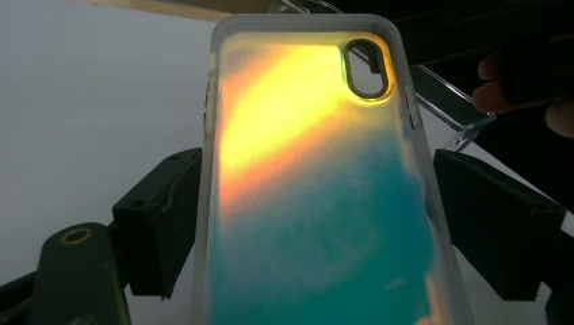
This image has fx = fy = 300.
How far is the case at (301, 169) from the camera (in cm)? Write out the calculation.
True span: about 6.9 cm
Edges: (202, 169), (432, 169)
Span in the image = 432 - 202 = 230 px
Depth = focal length * true span / span in the image = 300 * 6.9 / 230 = 9.0 cm
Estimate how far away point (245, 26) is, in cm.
10.2
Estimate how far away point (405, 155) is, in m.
0.089
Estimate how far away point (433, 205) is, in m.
0.085
